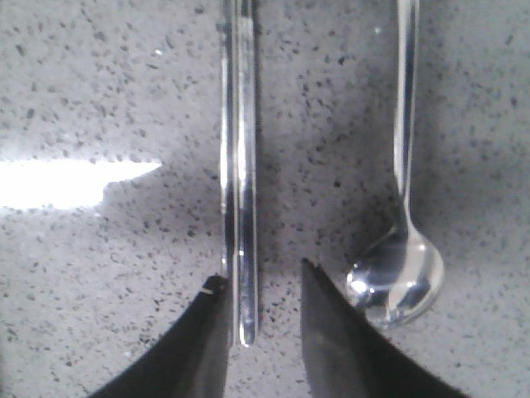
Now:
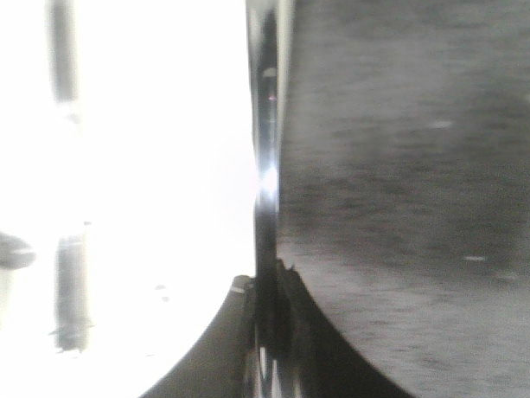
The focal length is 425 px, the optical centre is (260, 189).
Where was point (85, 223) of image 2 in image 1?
out of view
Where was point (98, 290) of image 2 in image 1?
out of view
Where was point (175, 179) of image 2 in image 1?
out of view
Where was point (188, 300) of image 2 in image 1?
out of view
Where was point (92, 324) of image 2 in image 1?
out of view
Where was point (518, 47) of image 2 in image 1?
out of view
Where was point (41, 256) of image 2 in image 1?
out of view
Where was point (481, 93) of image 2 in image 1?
out of view
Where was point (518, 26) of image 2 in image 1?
out of view
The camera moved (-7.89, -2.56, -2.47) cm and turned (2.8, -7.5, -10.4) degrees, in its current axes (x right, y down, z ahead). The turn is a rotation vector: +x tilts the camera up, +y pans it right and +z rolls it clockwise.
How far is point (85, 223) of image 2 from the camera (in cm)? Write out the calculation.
Same point in image 1: out of view, so can't triangulate
Estimated depth ~ 18.1 cm
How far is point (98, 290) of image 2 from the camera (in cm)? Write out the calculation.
Same point in image 1: out of view, so can't triangulate
Estimated depth ~ 18.7 cm
